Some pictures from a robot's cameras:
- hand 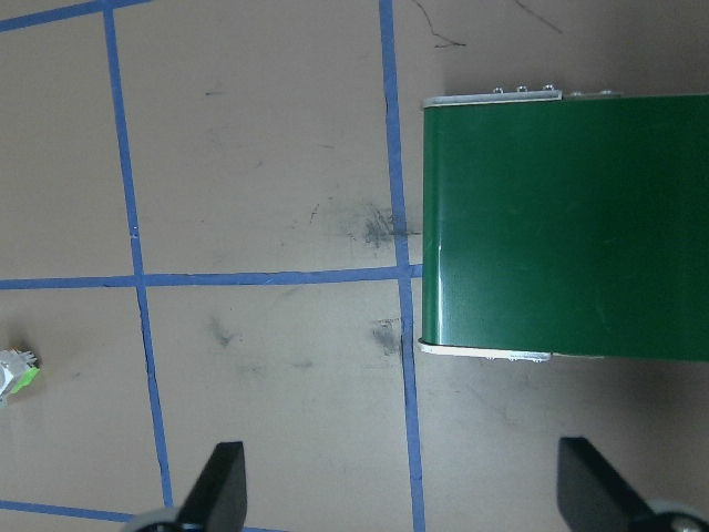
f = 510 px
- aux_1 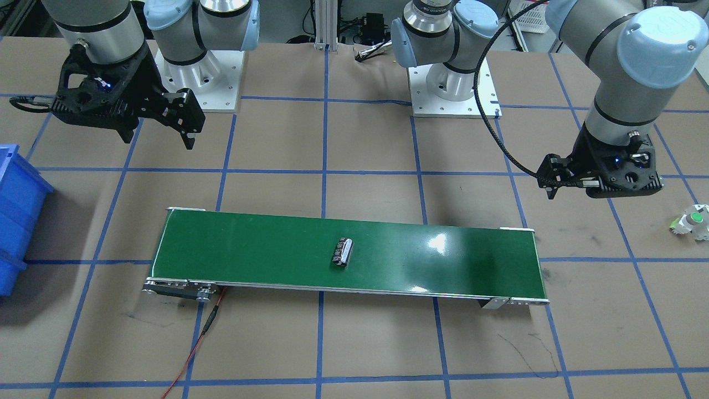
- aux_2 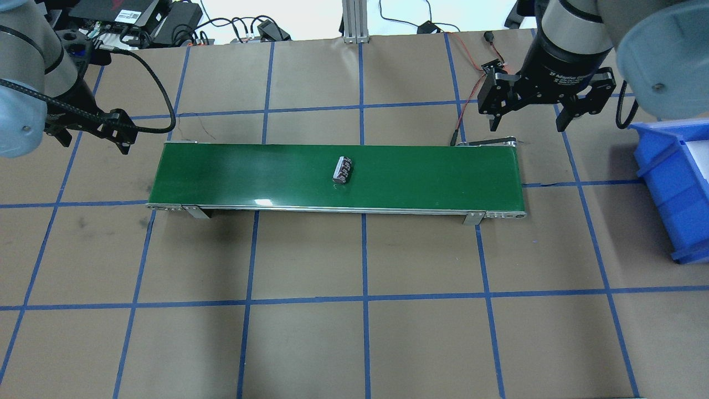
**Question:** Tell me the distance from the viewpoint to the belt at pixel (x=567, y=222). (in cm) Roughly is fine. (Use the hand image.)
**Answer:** Approx. 30 cm

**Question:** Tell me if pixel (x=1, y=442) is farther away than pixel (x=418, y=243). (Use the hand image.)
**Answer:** Yes

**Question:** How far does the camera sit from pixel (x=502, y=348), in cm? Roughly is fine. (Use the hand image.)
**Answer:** Approx. 32 cm

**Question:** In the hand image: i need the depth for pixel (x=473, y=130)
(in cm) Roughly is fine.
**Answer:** Approx. 31 cm

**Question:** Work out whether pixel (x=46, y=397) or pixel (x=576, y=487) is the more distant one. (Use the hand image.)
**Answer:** Pixel (x=46, y=397)

